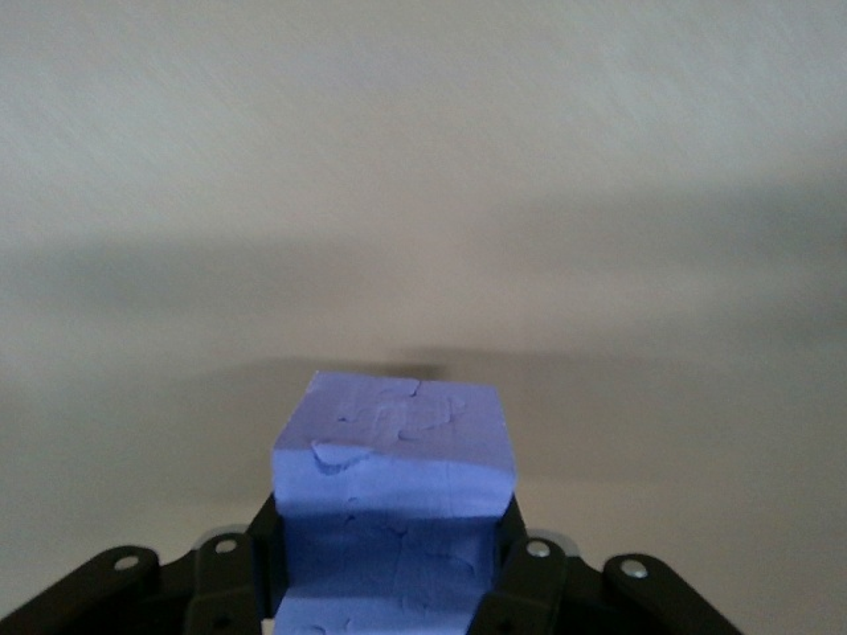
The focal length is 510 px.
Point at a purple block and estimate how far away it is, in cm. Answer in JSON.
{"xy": [395, 468], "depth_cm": 12.5}
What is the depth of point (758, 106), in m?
0.19
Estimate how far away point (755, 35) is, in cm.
18.5
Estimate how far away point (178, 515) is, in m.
0.25
